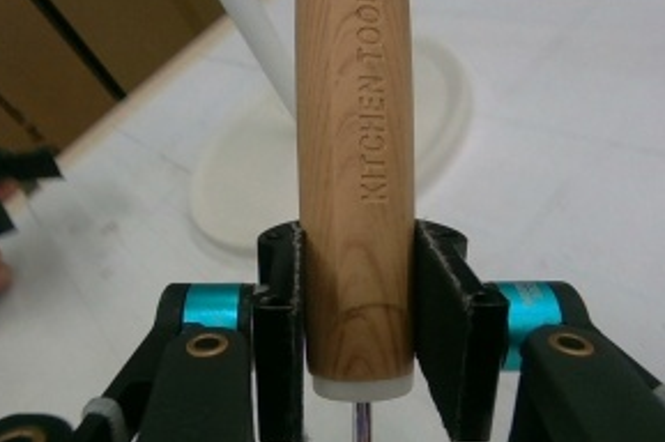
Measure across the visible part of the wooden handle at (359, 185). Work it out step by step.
Actual size ≈ 2.2 cm
Opposite edges: (300, 185), (413, 185)
Size in the image = 413 − 300 = 113 px
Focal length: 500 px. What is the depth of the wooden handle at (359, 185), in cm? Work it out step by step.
Distance = focal length × actual size ÷ size in the image = 500 × 2.2 ÷ 113 = 9.7 cm
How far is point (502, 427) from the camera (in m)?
0.184
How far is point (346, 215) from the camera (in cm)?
9.5
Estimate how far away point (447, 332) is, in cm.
8.0
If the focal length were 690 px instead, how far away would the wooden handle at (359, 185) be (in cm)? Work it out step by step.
Distance = focal length × actual size ÷ size in the image = 690 × 2.2 ÷ 113 = 13.4 cm
